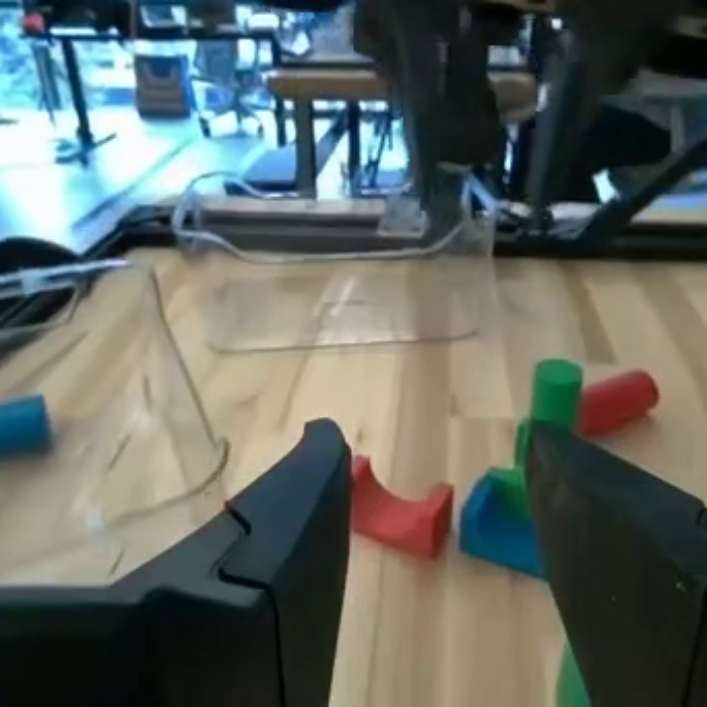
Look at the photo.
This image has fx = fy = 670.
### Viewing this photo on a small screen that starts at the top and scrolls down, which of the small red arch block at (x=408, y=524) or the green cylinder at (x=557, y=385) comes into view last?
The small red arch block

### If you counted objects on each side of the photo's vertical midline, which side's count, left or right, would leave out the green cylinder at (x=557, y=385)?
Left

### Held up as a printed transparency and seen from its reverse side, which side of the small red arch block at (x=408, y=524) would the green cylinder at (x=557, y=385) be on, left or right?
Left

